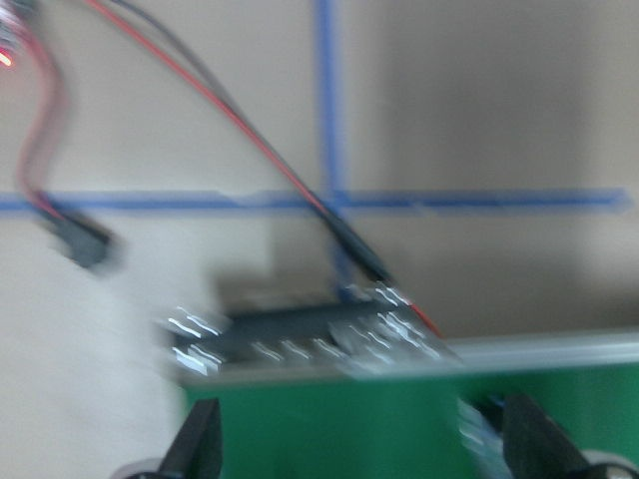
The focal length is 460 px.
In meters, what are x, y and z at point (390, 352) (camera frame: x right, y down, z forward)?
(0.034, 0.055, 0.227)

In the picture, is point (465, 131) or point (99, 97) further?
point (465, 131)

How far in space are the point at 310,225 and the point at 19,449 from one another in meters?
0.22

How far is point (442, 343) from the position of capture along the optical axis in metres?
0.23

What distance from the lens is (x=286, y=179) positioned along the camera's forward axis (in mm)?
273

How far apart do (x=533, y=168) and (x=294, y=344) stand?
0.18 m

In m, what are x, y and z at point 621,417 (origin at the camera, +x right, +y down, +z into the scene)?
(0.149, 0.088, 0.230)

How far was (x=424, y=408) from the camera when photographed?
22.1 cm

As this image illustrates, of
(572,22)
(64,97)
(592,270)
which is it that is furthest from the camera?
(592,270)

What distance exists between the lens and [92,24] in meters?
0.25

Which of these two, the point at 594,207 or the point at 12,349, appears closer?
the point at 12,349

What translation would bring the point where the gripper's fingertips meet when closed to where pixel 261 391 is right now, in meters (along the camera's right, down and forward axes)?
(-0.040, 0.011, 0.052)

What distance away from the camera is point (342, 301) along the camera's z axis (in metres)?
0.24

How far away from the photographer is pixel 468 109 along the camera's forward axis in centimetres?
27.8

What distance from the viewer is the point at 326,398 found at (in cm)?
21.5

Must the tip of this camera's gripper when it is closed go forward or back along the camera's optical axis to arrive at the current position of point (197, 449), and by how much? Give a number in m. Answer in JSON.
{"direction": "back", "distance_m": 0.040}

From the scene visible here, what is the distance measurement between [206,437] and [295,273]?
156mm

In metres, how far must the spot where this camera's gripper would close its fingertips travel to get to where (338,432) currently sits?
0.07

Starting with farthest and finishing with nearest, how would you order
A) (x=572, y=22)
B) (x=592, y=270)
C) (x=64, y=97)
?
(x=592, y=270) > (x=572, y=22) > (x=64, y=97)

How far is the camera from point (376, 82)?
0.888 feet

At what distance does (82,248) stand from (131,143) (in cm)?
6.5

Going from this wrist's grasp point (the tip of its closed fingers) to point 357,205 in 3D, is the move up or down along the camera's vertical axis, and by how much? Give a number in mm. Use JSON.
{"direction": "up", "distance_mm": 79}

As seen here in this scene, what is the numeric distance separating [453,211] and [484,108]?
64mm

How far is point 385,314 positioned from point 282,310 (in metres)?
0.06

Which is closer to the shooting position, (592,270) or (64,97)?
(64,97)

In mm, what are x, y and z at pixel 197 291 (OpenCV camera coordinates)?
(-74, 30, 276)

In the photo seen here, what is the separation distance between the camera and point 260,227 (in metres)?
0.28
